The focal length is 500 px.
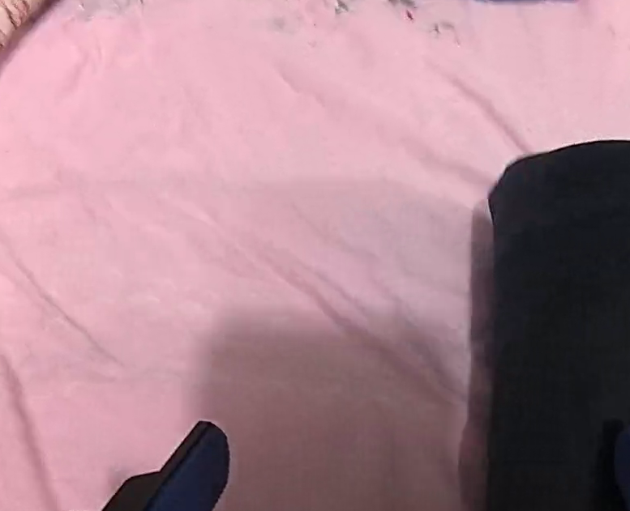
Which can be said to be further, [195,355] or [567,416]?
[195,355]

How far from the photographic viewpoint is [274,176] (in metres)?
0.25

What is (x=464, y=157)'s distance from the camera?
10.38 inches

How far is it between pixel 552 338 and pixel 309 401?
0.09 meters

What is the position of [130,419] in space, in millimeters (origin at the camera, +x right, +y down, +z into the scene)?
(-72, 60, 174)

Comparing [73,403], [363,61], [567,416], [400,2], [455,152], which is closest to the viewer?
[567,416]

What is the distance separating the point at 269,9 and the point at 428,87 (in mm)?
133

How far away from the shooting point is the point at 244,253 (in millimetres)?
221

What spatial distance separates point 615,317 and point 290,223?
0.490 ft

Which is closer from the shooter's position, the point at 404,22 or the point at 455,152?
the point at 455,152

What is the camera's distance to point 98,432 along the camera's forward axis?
17.0cm

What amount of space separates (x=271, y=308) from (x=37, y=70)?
24.5 centimetres

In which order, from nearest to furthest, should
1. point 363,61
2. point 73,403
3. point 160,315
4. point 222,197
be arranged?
point 73,403 → point 160,315 → point 222,197 → point 363,61

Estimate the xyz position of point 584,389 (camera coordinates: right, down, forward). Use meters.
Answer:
(0.073, 0.037, 0.119)

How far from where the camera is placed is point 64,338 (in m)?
0.19

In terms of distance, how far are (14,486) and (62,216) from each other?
0.418 ft

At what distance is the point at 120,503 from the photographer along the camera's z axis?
82mm

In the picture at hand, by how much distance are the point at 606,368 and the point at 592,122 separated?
245 millimetres

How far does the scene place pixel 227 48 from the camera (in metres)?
0.30

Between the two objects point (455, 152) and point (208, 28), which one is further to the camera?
point (208, 28)

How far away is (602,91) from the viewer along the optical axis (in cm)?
32.0

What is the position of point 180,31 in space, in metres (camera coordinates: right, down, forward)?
(-0.098, -0.152, 0.312)

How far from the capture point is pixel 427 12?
1.140 ft
